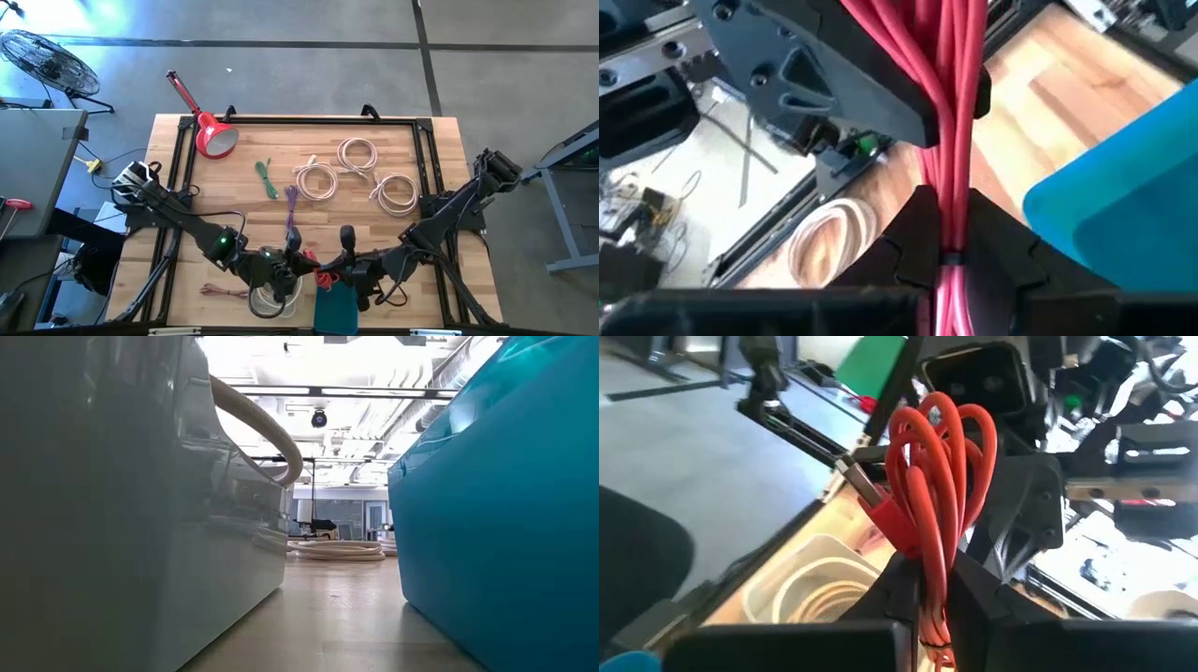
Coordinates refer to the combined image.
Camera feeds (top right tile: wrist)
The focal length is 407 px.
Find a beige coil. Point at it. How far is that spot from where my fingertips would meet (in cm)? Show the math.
Where the fingertips would meet: pixel (951, 214), depth ≈ 11.0 cm
Beige coil: pixel (830, 232), depth ≈ 58.1 cm
Forward = object depth − fingertip depth = 58.1 − 11.0 = 47.1 cm
Right of the fingertips ≈ -13.1 cm
Down from the fingertips ≈ 10.9 cm
Distance = √(forward² + right² + down²) = √(47.1² + (-13.1)² + 10.9²) = 50.1 cm
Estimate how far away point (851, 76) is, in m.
0.099
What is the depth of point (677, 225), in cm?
349.1
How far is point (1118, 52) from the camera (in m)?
0.402
